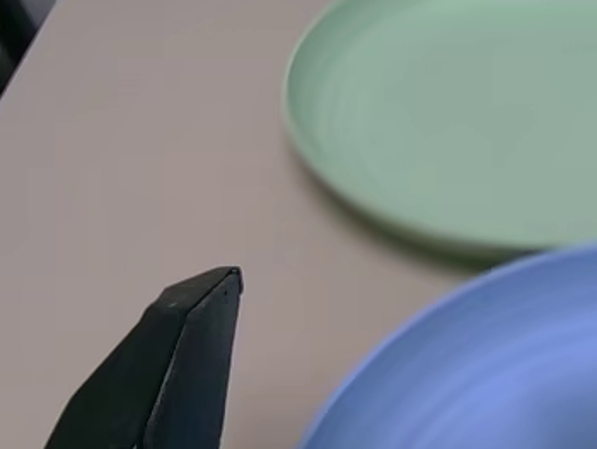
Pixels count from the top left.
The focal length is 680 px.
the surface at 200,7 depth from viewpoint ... 394mm
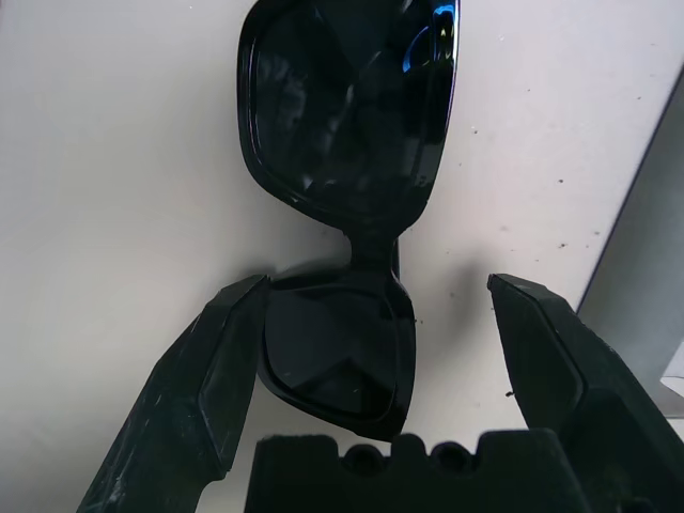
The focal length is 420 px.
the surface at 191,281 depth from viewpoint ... 135mm
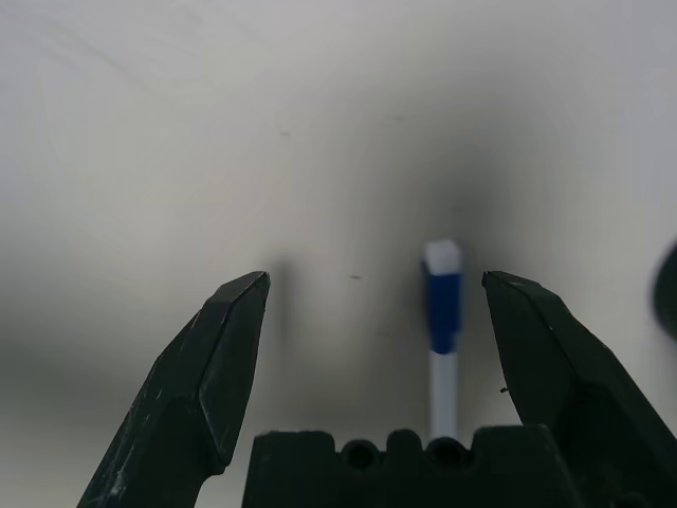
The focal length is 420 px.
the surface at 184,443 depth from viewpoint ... 77mm
